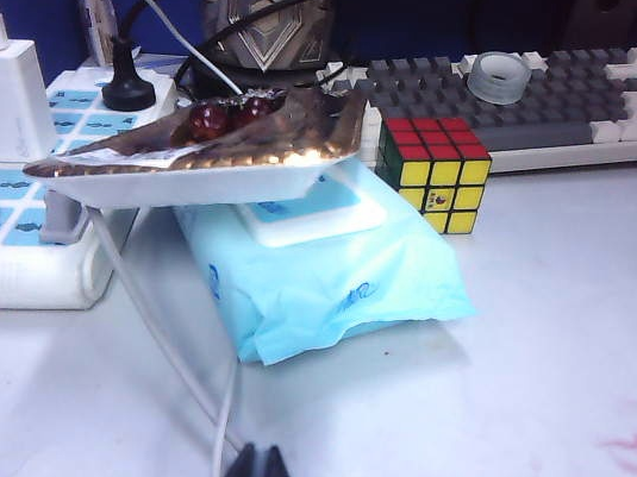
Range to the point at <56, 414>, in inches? 9.4in
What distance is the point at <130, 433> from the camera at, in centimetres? 23.3cm
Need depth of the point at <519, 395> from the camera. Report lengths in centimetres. 25.5cm
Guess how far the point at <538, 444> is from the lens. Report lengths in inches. 9.3in
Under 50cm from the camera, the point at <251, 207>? yes
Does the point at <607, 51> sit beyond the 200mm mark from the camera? yes
